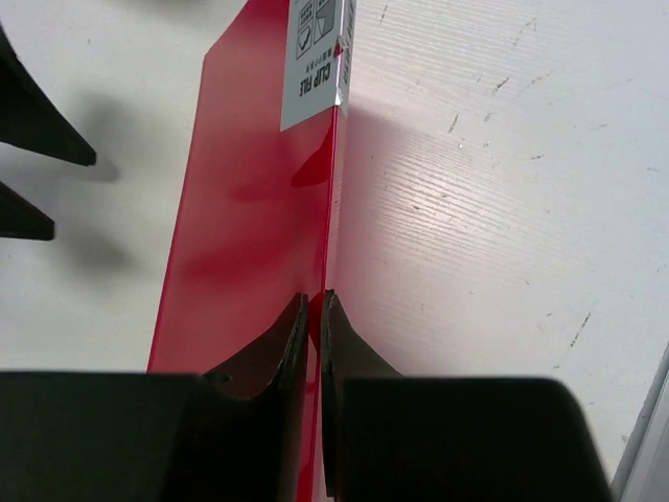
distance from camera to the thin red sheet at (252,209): 187 mm
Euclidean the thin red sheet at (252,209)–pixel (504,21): 253 mm
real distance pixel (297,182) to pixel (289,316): 59 mm
